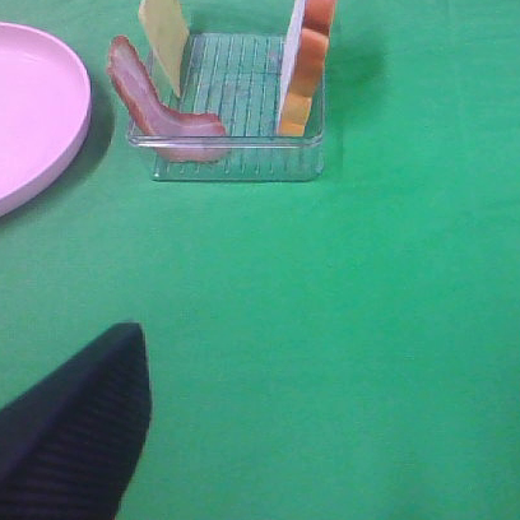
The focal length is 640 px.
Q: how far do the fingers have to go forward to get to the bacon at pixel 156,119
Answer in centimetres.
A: 33.3 centimetres
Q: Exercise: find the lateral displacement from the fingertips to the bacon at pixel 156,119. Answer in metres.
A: Left 0.116 metres
